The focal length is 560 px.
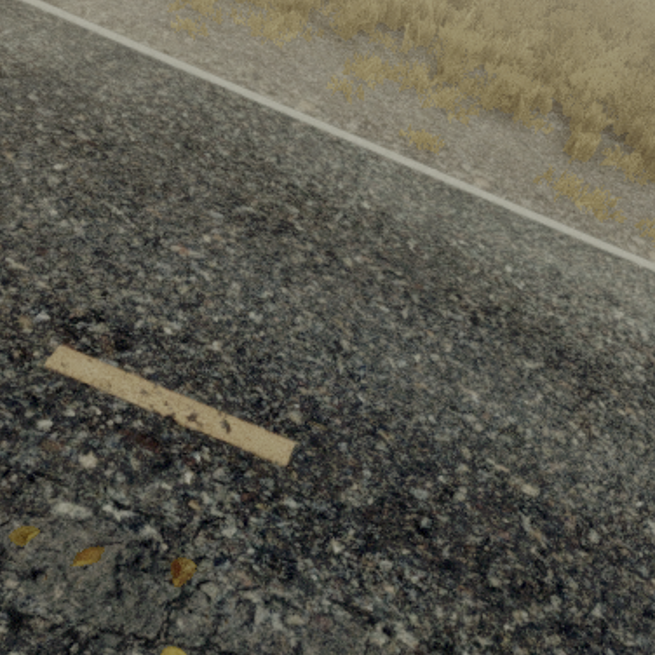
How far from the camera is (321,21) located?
762 cm

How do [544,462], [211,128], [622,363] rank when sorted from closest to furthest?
[544,462], [622,363], [211,128]

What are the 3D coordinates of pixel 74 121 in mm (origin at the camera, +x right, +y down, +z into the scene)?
(-2039, -1611, 4653)

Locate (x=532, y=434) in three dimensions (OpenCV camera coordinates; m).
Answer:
(1.39, 0.75, 3.80)

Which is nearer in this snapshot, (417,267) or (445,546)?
(445,546)

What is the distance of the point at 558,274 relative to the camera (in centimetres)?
519

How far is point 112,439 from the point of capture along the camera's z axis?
2936mm

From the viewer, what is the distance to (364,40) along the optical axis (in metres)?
7.62

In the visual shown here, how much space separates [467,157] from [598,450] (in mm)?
3743

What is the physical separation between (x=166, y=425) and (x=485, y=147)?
17.0 feet

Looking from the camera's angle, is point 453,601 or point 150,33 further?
point 150,33

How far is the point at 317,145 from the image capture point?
5.49m

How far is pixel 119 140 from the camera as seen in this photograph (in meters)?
4.66

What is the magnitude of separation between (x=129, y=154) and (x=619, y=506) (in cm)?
440

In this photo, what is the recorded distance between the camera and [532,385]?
162 inches

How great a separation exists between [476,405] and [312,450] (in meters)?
1.27

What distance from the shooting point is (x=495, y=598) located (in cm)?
295

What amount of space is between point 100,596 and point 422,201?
4240mm

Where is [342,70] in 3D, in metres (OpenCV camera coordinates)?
(0.15, -2.89, 6.96)

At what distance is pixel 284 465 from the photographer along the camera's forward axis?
3116mm

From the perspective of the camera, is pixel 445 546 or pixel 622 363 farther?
pixel 622 363

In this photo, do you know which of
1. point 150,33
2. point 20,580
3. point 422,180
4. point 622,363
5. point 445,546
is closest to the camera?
point 20,580

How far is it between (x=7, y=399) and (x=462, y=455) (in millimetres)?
2698
